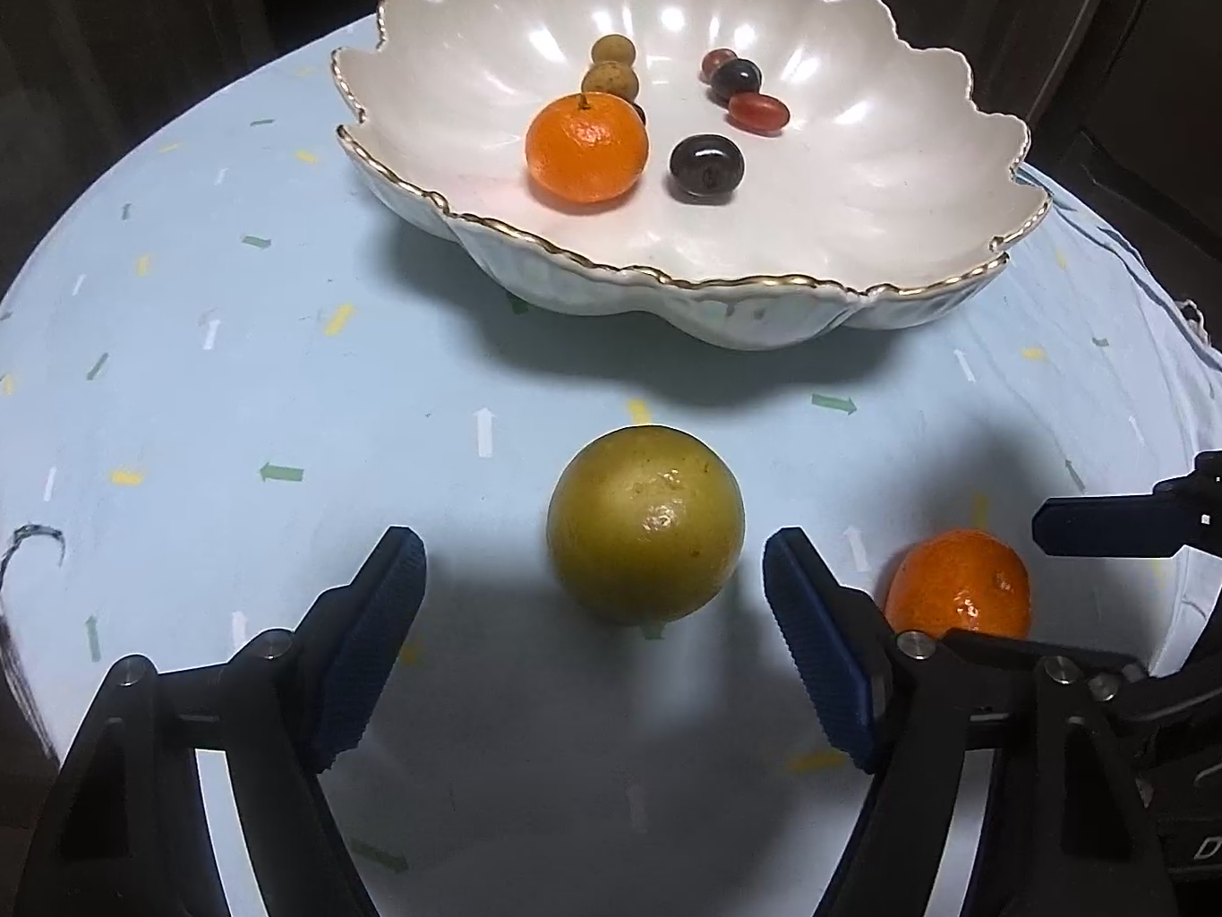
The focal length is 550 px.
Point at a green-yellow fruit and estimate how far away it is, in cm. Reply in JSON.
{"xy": [645, 522], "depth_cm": 11.1}
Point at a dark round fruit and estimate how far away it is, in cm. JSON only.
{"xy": [705, 166], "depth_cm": 19.5}
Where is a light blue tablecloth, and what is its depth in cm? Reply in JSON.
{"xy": [153, 338], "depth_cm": 17.1}
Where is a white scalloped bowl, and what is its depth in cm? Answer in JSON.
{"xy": [914, 301], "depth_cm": 12.5}
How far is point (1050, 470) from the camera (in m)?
0.161
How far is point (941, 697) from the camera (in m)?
0.059
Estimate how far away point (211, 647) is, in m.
0.118
